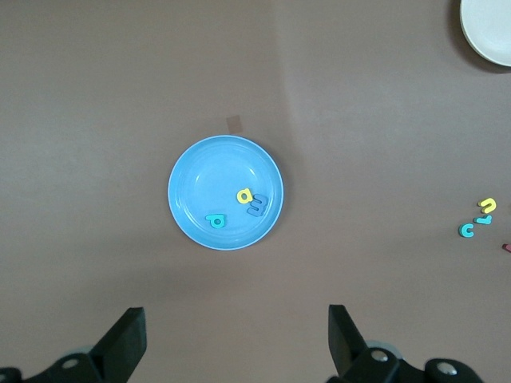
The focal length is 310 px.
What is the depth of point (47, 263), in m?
0.571
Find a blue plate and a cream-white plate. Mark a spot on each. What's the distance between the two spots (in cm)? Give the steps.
Blue plate: pixel (220, 167), depth ≈ 54.7 cm
Cream-white plate: pixel (485, 17), depth ≈ 52.0 cm
Difference across the image ≈ 51.4 cm
Depth difference = 54.7 − 52.0 = 2.7 cm
Distance = √(difference across the image² + depth difference²) = √(51.4² + 2.7²) = 51.5 cm
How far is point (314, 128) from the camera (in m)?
0.544
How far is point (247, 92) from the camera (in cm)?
54.1
